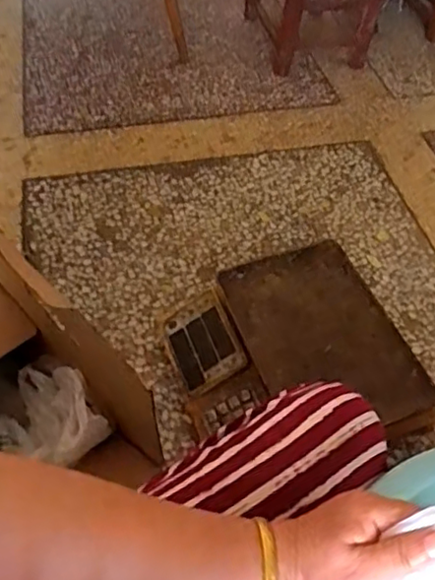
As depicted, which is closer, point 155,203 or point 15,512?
point 15,512

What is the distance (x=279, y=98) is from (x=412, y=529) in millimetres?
1551

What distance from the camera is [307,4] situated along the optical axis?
5.259 ft

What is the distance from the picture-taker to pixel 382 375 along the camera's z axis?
0.928m

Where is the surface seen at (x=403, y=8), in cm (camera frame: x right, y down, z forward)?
(59.5, -90.0, 179.0)

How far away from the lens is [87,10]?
1800 mm

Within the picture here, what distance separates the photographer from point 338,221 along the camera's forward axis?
1.287m

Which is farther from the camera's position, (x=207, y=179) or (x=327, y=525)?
(x=207, y=179)

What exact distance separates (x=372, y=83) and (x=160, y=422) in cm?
133.4

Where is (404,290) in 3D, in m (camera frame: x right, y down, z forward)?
(0.368, -0.002, 1.172)

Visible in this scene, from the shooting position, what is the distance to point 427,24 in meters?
1.827

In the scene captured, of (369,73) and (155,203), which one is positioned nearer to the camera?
(155,203)

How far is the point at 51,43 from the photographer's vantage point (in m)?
1.693

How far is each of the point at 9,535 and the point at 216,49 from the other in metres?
1.590

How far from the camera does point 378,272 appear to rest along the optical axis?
119.6cm

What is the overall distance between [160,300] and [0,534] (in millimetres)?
836

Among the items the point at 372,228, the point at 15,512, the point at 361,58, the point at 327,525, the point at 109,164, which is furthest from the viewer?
the point at 361,58

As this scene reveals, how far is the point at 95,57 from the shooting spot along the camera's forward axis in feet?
5.413

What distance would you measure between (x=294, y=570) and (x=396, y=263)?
93.0 cm

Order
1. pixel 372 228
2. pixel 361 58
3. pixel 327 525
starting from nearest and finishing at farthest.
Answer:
pixel 327 525
pixel 372 228
pixel 361 58

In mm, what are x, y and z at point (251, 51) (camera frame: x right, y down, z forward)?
(100, -709, 1699)

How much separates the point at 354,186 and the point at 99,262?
59.6cm

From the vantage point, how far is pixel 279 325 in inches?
39.08
